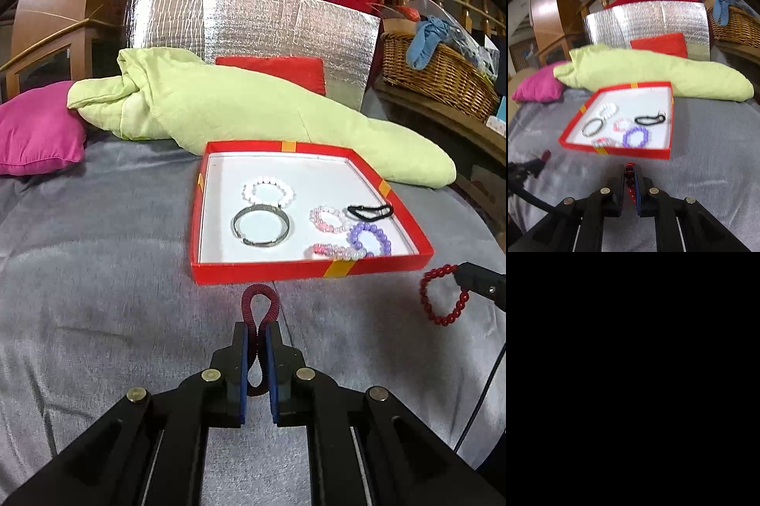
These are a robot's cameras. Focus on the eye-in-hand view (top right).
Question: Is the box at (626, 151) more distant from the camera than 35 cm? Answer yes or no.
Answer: No

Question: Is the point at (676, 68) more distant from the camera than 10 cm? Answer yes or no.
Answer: Yes

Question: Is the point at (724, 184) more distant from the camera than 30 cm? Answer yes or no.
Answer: No

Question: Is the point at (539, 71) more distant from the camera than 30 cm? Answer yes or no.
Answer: Yes

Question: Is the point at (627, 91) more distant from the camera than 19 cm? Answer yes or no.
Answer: Yes

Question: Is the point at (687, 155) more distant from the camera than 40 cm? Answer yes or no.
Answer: No

